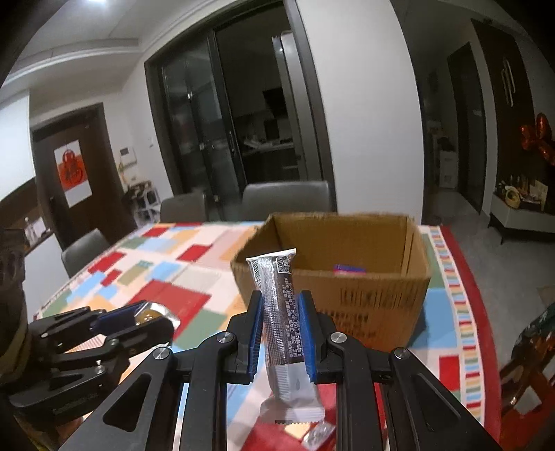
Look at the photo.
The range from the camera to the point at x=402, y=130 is 99.7 centimetres.
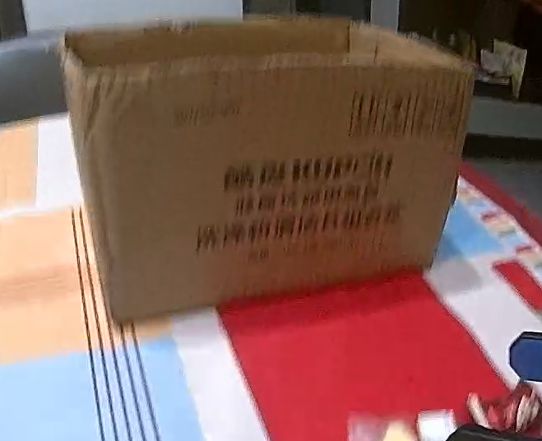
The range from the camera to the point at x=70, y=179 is 45.7 centimetres.
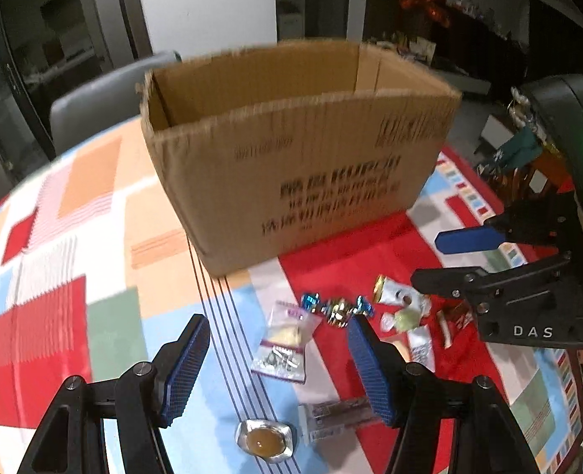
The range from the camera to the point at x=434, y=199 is 29.5 centimetres.
